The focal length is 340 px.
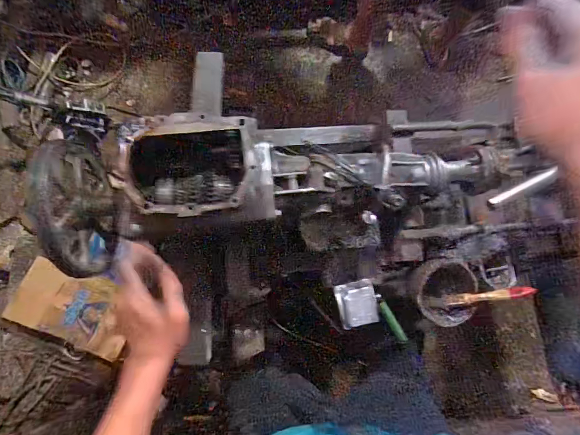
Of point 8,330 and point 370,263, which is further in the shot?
point 8,330

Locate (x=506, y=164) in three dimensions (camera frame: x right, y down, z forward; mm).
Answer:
(352, -86, 558)

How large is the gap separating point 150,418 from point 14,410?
1153 mm

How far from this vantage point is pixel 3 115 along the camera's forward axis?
1.293 meters

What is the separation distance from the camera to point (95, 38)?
1351 mm

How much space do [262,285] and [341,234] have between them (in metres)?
0.198

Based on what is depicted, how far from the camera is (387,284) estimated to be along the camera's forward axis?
68.6 cm

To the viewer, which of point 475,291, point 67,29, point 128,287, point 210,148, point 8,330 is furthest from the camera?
point 67,29

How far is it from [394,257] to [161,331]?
1.482 feet

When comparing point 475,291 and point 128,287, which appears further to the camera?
point 475,291

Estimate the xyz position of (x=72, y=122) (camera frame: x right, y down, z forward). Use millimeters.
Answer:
(-753, -327, 1187)

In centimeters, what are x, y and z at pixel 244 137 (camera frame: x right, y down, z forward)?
(-7.0, -12.2, 52.3)

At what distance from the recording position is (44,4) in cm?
135.3

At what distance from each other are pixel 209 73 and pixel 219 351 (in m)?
0.565

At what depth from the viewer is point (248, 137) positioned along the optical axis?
1.726ft

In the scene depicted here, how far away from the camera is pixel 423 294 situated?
662 millimetres

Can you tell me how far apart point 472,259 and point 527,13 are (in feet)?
1.596

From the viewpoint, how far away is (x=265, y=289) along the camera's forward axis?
2.386 ft

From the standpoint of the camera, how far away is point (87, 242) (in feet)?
1.870

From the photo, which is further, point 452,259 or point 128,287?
point 452,259

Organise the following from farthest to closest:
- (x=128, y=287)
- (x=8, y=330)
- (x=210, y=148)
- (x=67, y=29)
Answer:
1. (x=67, y=29)
2. (x=8, y=330)
3. (x=210, y=148)
4. (x=128, y=287)

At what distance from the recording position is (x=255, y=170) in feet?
1.703

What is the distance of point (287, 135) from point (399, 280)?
0.392 metres
